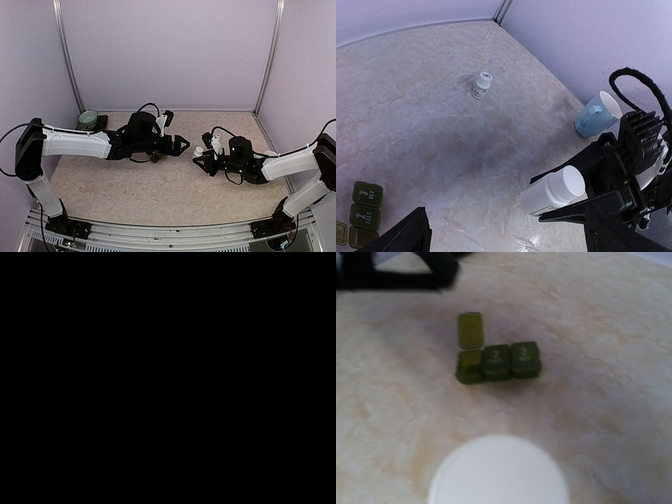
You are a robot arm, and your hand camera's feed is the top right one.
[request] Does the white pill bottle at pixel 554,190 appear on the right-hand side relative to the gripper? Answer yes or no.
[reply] Yes.
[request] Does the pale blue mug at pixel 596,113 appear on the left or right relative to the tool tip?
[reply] Right.
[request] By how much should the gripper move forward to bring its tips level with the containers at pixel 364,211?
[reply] 39 mm.
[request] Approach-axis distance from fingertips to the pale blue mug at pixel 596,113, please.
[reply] 290 mm.
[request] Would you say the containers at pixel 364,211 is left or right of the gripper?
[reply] Left.
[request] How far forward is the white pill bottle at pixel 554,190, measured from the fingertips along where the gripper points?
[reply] 39 mm.
